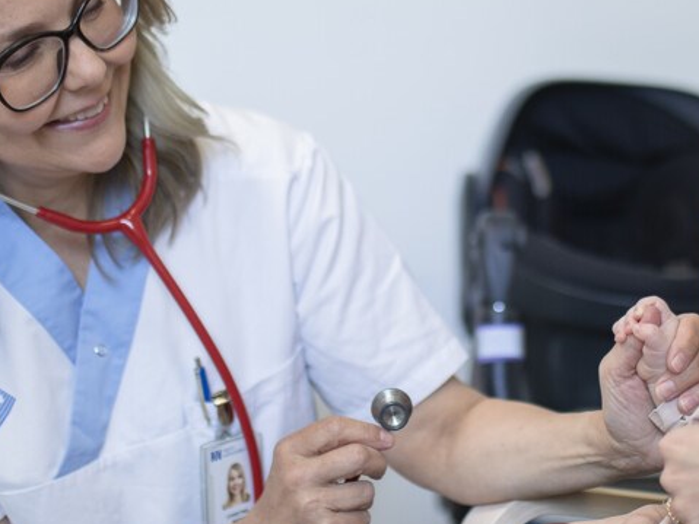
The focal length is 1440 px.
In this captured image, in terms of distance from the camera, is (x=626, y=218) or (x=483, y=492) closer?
(x=483, y=492)

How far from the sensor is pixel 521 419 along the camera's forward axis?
1505 mm

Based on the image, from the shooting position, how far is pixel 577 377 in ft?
7.84

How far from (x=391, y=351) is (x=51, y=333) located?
363 mm

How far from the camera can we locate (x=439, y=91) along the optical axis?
269cm

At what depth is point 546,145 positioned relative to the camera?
103 inches

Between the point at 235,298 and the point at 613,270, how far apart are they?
2.73 feet

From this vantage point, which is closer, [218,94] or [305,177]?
[305,177]

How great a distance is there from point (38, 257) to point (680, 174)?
4.44ft

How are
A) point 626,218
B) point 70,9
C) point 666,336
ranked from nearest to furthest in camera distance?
point 666,336, point 70,9, point 626,218

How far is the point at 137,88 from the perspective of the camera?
162 cm

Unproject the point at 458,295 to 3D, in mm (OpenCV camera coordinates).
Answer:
(203, 63, 2688)

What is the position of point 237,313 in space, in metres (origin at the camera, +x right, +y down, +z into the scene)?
(-0.12, 0.05, 1.62)

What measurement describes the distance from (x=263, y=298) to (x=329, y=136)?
110 cm

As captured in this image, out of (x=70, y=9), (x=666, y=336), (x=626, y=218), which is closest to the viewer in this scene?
(x=666, y=336)

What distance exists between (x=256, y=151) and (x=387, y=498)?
3.86ft

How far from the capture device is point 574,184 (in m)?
2.62

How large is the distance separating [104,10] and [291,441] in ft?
1.60

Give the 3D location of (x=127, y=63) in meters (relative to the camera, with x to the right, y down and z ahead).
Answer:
(-0.23, -0.21, 1.56)

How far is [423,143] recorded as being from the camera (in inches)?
106

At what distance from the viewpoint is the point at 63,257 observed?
161 cm

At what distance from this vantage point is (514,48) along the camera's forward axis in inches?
106

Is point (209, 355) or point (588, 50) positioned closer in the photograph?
point (209, 355)
